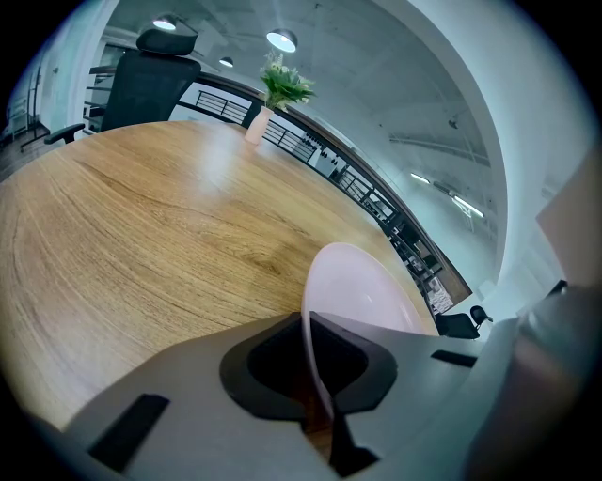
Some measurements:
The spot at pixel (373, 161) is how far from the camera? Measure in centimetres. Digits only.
452.0
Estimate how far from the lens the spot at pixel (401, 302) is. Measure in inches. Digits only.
7.9
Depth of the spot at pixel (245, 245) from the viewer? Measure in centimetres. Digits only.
13.8
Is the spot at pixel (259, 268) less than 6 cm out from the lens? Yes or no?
no
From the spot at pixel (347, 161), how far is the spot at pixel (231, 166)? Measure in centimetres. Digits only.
79.0
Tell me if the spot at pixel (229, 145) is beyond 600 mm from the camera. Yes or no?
no
